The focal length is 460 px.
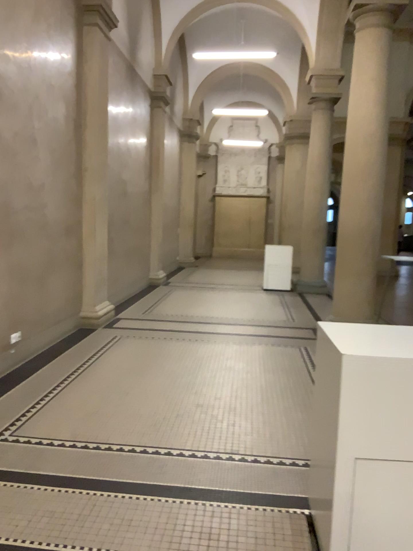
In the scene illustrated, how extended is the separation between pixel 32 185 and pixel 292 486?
12.1 feet

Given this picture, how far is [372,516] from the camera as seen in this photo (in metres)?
1.87

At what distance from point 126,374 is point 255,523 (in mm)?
2329

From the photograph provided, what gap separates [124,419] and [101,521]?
1148 millimetres

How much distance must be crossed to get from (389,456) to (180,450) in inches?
59.5

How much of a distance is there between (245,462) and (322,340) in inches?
45.5

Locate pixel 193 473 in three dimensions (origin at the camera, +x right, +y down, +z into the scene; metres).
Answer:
(-0.08, 1.17, 2.70)

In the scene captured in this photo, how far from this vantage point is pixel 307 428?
10.0ft

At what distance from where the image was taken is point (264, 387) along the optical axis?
13.6 ft

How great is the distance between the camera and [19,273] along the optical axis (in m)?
4.55

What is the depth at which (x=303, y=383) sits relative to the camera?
4273 millimetres

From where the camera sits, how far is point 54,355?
483 centimetres

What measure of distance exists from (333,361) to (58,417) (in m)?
2.31

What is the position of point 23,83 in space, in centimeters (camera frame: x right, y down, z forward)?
(-175, -181, 438)

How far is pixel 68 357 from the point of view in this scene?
15.7ft

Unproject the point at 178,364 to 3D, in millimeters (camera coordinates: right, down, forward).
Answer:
(-298, 928, 4754)

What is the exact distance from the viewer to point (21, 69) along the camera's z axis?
171 inches

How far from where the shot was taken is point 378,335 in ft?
6.74
